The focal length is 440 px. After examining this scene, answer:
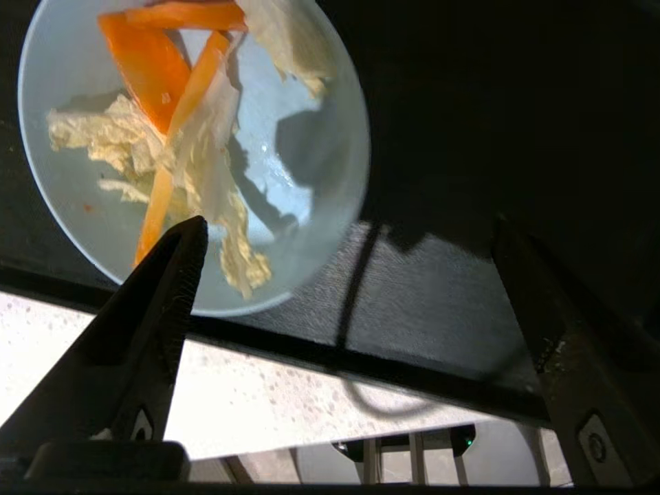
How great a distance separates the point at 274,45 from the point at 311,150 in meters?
0.04

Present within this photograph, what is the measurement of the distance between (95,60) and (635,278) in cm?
22.0

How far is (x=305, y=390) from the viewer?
0.22 m

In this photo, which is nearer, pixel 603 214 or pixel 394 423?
pixel 603 214

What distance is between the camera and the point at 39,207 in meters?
0.20

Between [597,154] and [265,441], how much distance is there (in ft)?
0.67

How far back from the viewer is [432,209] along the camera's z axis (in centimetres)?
17.9

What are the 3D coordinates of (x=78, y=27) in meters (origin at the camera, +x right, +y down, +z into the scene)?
(-0.086, -0.075, 0.148)

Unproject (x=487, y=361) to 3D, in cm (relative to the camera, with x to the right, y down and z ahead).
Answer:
(7.0, 5.1, 19.9)

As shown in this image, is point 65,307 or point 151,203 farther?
point 65,307

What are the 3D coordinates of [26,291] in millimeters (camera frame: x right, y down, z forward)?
(-153, 22, 216)

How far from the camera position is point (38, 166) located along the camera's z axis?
157 mm

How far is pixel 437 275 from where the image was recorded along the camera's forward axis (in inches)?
7.40

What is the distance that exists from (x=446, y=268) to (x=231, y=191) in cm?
9.4

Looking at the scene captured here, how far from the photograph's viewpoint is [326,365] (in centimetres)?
20.4

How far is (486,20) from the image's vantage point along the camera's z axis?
153mm

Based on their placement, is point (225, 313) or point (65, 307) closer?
point (225, 313)

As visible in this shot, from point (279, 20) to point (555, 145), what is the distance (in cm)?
10.8

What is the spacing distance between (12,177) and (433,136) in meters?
0.19

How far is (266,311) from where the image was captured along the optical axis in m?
0.21

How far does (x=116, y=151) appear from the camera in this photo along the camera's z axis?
0.555 ft
